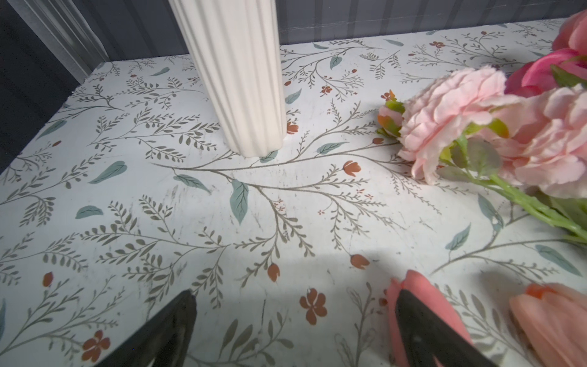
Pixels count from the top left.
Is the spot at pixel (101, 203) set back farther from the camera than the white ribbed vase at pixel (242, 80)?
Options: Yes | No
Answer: Yes
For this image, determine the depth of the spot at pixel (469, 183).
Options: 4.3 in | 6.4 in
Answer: 6.4 in
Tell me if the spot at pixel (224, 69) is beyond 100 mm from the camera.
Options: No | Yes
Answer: Yes
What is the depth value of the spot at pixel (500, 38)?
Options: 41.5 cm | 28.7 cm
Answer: 28.7 cm
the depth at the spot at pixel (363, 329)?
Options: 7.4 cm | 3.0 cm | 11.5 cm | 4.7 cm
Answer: 11.5 cm
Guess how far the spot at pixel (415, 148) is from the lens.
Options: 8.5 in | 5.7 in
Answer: 5.7 in
